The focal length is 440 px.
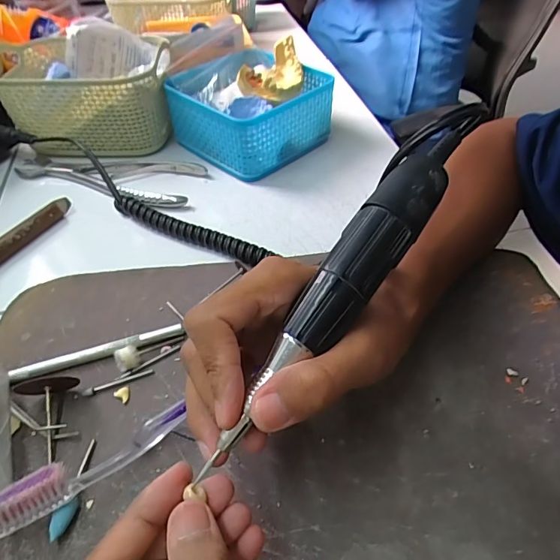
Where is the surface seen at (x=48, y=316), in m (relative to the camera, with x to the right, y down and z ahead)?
(-0.162, 0.025, 0.308)

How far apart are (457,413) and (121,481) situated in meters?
0.188

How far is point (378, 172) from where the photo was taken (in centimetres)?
43.3

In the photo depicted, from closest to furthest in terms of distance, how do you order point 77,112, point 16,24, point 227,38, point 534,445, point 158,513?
point 158,513 < point 534,445 < point 77,112 < point 227,38 < point 16,24

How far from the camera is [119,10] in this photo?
1.916 feet

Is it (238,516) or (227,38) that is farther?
(227,38)

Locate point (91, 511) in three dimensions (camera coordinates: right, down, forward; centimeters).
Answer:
(-9.5, 11.6, 22.1)

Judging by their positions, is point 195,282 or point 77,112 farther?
point 77,112

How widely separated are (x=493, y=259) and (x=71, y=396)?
0.309 meters

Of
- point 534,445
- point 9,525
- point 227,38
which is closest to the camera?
point 9,525

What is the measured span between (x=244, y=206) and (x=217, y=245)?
61 millimetres

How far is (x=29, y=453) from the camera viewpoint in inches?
9.60

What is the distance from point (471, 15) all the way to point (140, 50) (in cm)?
86.1

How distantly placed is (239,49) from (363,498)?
471mm

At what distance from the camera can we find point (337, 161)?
1.493 ft

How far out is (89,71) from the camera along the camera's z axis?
494 millimetres

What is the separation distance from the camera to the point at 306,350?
0.601 feet

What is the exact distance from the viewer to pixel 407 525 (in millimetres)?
212

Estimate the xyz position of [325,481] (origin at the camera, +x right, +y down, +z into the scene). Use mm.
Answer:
(24, 105, 229)

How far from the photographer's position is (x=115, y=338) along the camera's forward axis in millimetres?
289

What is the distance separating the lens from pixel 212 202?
403mm

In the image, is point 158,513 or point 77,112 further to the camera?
point 77,112

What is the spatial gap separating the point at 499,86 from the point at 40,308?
3.612ft
